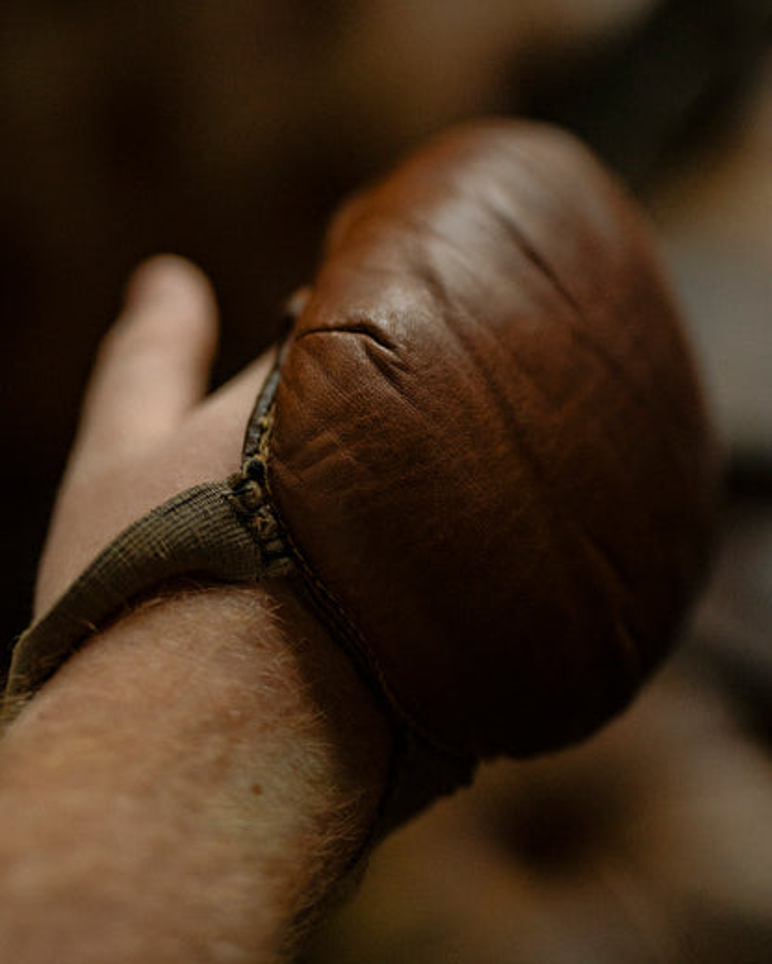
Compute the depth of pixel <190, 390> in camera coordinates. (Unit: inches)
16.9in
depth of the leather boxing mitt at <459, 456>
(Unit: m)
0.353m
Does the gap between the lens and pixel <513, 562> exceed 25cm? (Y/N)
Y
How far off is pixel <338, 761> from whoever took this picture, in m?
0.354m
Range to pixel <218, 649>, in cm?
34.5cm
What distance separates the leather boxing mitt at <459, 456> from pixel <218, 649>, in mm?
82mm
